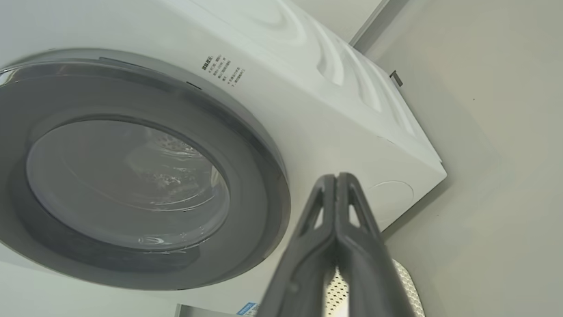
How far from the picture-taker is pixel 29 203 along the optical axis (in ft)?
1.900

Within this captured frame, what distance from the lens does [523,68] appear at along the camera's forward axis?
1.775 ft

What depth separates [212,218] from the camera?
62.9 centimetres

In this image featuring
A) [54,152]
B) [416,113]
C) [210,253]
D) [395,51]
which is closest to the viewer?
[54,152]

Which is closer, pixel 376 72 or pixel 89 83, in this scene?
pixel 89 83

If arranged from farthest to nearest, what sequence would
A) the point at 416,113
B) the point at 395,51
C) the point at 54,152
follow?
1. the point at 395,51
2. the point at 416,113
3. the point at 54,152

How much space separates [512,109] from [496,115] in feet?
0.101

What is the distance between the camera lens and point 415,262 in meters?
0.591

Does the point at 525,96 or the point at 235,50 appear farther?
the point at 525,96

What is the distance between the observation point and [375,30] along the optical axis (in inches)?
42.31

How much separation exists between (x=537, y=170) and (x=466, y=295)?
21.9cm

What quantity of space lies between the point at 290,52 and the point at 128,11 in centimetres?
20.6

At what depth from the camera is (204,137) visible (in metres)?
0.467

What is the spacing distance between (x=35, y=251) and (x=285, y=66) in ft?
1.667

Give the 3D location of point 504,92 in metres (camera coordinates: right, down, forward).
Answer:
(0.409, -0.121, 0.559)

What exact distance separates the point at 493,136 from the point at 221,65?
1.542 ft

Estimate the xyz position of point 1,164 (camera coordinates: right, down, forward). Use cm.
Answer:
(-37.5, 0.8, 51.0)

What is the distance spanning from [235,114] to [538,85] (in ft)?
1.639

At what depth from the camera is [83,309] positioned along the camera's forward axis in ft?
4.369

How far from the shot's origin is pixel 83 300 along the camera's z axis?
1.352 meters

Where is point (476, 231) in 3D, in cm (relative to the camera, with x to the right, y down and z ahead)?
(31.3, 12.0, 50.8)

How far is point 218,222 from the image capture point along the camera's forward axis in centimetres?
61.8

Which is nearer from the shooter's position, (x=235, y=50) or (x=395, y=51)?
(x=235, y=50)
